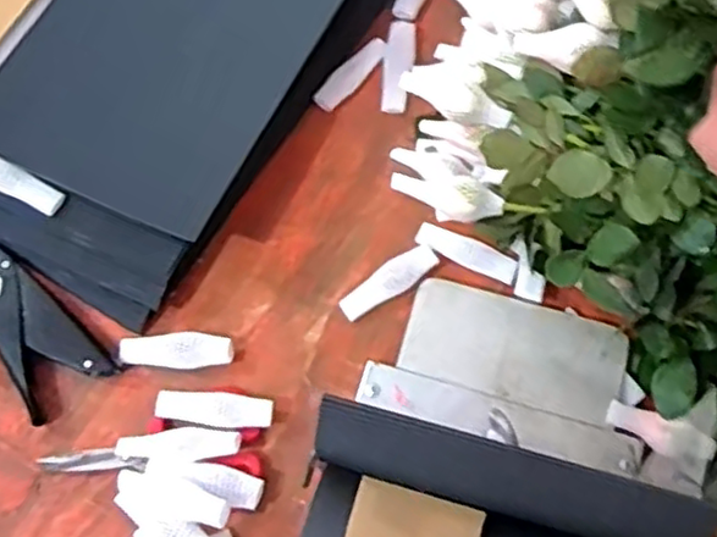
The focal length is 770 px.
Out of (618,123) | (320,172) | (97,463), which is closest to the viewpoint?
(618,123)

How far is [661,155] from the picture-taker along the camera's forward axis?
1.772ft

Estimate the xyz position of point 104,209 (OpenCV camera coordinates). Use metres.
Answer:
(-0.211, -0.050, 0.659)

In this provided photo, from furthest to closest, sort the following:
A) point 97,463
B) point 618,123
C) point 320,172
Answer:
point 320,172, point 97,463, point 618,123

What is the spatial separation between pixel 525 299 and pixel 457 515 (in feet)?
0.67

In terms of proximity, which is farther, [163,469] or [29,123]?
[29,123]

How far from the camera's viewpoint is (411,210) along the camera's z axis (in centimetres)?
67.5

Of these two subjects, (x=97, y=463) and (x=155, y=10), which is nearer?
(x=97, y=463)

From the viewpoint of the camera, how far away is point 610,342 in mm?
622

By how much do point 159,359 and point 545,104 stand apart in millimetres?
364

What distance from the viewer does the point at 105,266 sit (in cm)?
65.1

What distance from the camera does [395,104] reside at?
2.333 feet

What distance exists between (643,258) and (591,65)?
0.15 meters

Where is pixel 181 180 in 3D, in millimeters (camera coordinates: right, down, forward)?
(-149, -75, 663)

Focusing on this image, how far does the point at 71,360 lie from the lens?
2.097 ft

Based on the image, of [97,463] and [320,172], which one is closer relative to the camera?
[97,463]

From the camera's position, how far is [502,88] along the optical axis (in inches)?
22.58

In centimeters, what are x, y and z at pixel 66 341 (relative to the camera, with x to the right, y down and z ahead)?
(-23.4, 5.8, 64.3)

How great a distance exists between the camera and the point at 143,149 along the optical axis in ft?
2.19

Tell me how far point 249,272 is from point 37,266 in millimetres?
173

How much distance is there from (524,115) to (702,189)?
0.450 ft

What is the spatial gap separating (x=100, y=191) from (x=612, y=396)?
450 millimetres

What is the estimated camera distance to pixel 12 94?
0.67 m
